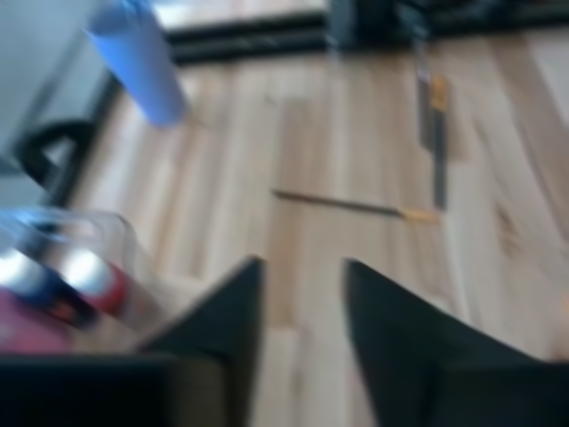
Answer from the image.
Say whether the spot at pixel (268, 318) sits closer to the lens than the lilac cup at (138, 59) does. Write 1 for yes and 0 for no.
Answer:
1
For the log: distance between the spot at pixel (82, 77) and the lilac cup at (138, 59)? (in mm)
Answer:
2102
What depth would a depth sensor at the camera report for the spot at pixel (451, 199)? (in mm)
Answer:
368
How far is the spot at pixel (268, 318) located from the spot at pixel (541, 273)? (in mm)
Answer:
228
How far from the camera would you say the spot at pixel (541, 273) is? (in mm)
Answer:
317
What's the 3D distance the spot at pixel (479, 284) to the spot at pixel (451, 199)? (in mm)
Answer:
86
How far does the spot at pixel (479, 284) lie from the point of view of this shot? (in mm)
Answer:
320
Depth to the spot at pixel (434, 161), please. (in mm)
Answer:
395
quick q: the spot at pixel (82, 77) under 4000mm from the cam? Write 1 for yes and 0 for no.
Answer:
1
